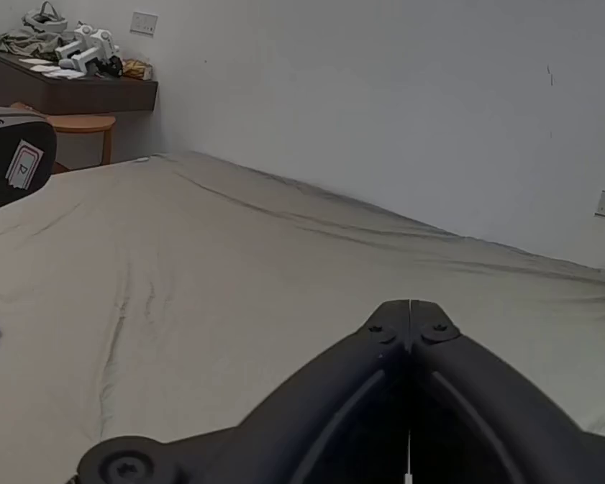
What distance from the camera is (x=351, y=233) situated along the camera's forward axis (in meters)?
1.276

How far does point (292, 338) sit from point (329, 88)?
101.4 cm

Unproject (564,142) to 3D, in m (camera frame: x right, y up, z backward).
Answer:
(0.897, 0.315, -1.173)

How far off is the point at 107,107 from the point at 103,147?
0.165 metres

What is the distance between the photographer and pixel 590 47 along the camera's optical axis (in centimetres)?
102.4

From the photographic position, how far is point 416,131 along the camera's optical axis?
53.96 inches

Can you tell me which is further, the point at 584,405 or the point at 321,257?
the point at 321,257

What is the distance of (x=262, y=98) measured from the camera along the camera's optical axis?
1.575m

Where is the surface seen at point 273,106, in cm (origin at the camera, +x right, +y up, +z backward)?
(-13.0, 52.6, -156.5)

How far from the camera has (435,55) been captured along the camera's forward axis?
1257mm

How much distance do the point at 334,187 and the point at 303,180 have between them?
0.133 metres

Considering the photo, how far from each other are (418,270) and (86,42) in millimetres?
1632

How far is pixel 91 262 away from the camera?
841 mm

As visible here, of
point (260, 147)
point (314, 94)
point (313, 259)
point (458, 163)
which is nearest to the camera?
point (313, 259)

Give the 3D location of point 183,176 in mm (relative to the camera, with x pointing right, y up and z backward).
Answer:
(-433, 213, -1441)

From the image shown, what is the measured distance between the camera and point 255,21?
1487mm

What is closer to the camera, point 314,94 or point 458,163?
point 458,163

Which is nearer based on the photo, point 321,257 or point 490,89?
point 321,257

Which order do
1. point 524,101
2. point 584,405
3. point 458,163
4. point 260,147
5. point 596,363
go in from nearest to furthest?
1. point 584,405
2. point 596,363
3. point 524,101
4. point 458,163
5. point 260,147

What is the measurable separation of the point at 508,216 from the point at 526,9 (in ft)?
2.476

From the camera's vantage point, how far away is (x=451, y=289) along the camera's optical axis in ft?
3.401

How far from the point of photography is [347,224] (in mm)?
1345

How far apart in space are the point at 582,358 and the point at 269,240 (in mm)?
845
